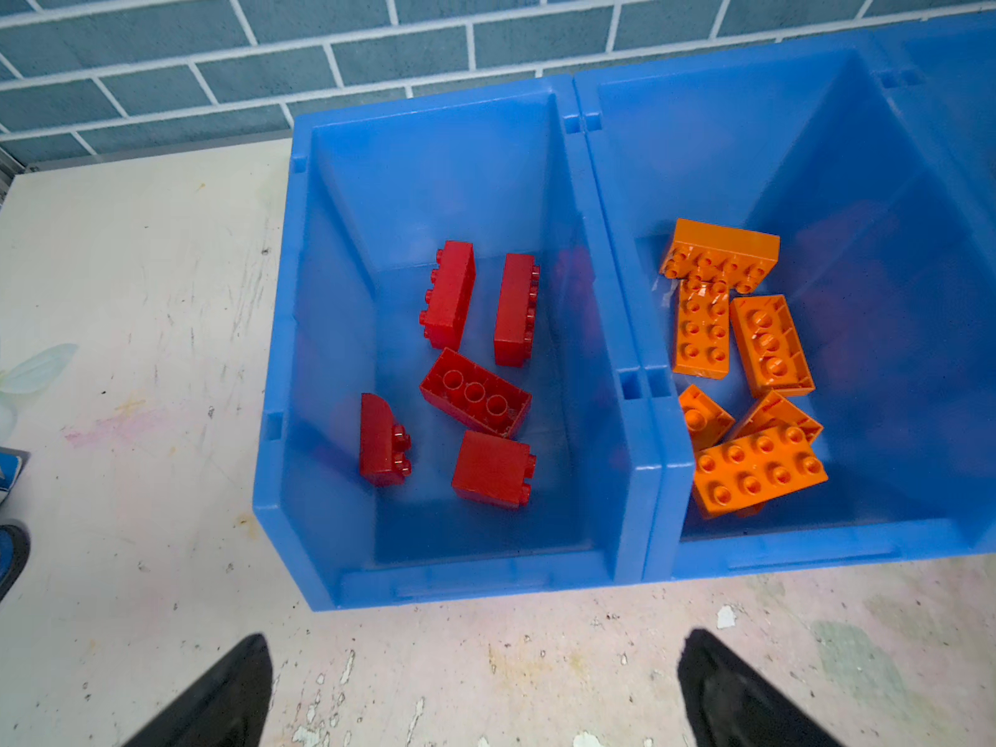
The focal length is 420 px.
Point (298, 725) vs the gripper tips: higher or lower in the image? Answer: Lower
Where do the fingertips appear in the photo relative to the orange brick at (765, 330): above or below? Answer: Below
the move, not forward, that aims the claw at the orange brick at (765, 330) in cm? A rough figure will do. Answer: Right: 18 cm, up: 1 cm
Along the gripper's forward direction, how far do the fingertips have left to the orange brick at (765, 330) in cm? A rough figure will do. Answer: Approximately 19 cm
